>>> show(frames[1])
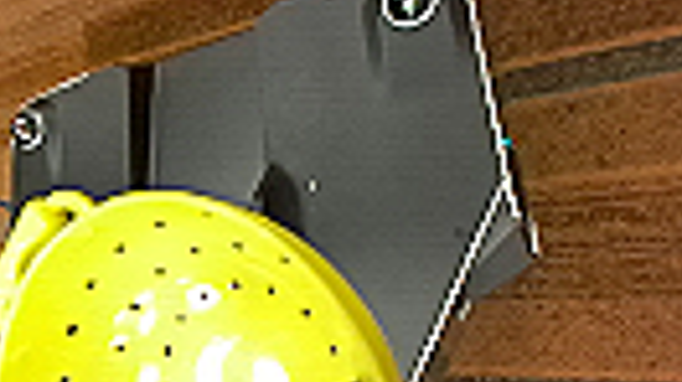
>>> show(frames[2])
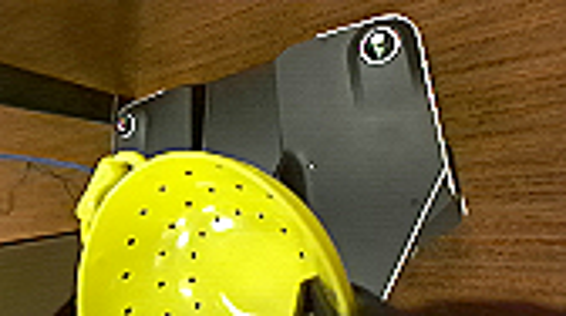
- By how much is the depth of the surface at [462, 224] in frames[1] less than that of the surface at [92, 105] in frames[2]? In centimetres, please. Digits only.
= 52.2
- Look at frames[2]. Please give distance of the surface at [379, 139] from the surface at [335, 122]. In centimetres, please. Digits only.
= 7.0
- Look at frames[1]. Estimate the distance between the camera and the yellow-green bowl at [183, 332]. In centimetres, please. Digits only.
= 14.4
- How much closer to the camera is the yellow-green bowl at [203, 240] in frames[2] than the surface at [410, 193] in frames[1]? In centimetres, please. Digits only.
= 28.6
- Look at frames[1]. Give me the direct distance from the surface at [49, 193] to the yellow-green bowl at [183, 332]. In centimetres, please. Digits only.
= 58.5
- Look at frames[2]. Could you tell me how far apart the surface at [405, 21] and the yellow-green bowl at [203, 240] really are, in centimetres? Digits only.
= 43.1
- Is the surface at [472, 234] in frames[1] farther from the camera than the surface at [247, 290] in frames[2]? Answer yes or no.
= Yes.
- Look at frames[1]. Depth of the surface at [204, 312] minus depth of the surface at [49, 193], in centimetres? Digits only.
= -46.7
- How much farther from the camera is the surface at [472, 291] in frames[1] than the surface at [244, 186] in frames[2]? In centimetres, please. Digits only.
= 29.5
